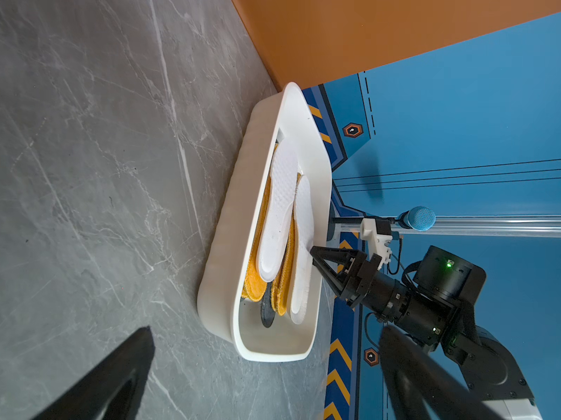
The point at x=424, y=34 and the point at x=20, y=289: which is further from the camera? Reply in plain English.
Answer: As for the point at x=424, y=34 and the point at x=20, y=289, the farther away is the point at x=424, y=34.
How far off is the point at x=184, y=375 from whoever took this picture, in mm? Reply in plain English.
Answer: In this image, the depth of the point at x=184, y=375 is roughly 251 millimeters.
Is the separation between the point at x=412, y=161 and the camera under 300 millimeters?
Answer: no
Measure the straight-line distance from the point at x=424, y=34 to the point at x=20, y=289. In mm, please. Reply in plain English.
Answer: The distance of the point at x=424, y=34 from the point at x=20, y=289 is about 521 millimeters.
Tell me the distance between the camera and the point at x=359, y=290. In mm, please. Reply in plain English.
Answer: The point at x=359, y=290 sits 352 millimeters from the camera.
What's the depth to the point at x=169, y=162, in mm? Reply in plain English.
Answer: Seen from the camera, the point at x=169, y=162 lies at a depth of 238 millimeters.
